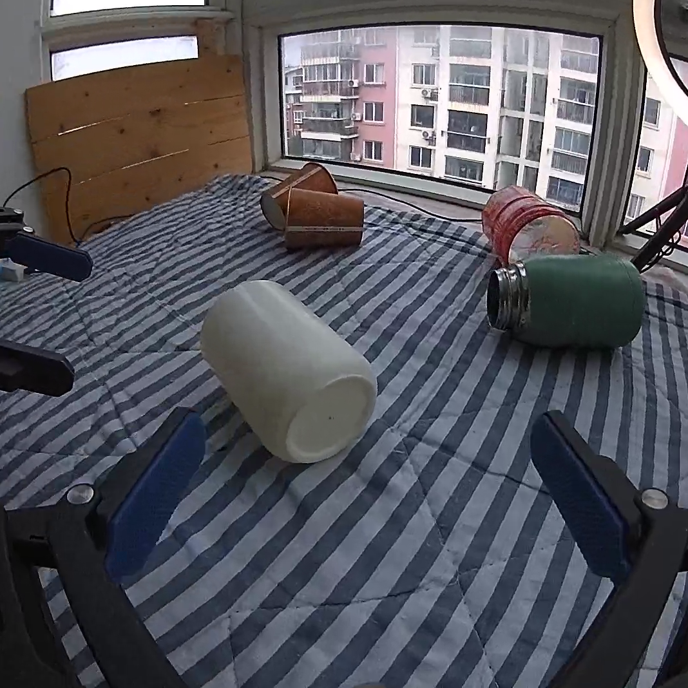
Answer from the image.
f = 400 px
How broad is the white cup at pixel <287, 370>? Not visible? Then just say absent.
2.7 in
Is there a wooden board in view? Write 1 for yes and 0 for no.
1
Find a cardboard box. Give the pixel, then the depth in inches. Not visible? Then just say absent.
absent
